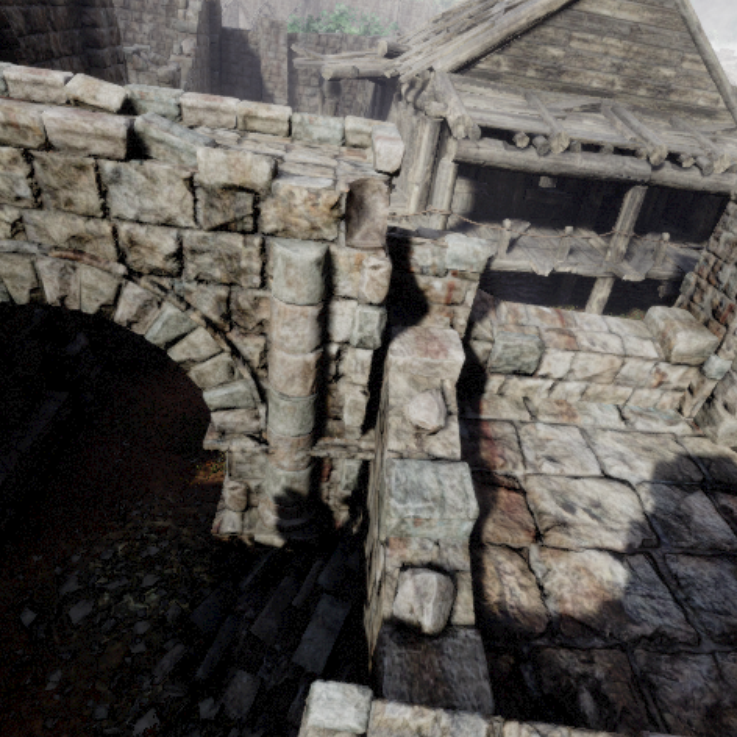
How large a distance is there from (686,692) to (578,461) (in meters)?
2.52

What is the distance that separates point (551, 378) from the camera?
6.63 m

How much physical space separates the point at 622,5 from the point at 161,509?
14103 millimetres

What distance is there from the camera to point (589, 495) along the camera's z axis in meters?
5.36

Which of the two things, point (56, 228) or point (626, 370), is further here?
point (626, 370)

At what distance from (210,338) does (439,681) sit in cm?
350

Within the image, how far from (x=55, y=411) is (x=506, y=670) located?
23.2 ft

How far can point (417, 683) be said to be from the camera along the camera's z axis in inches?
131

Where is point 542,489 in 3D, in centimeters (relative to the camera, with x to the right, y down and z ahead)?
(191, 133, 536)

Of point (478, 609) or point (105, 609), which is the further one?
point (105, 609)

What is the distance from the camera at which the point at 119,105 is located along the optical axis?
5.24 meters

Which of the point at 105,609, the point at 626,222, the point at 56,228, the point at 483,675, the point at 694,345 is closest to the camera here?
the point at 483,675

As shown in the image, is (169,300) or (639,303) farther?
(639,303)

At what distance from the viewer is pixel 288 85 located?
26.8 meters

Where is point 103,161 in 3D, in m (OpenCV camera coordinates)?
(-2.04, -1.60, 4.02)

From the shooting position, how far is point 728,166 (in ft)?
36.9

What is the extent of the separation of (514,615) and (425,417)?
1849mm

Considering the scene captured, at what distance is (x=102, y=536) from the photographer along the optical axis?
21.9 ft

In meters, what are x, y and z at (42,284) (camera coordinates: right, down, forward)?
(-2.85, -0.73, 4.56)

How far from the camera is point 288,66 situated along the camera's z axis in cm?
2634

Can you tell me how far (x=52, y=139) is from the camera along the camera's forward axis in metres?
3.91

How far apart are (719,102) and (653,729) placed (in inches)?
589

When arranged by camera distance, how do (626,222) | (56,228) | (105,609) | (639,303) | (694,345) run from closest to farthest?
(56,228), (105,609), (694,345), (626,222), (639,303)
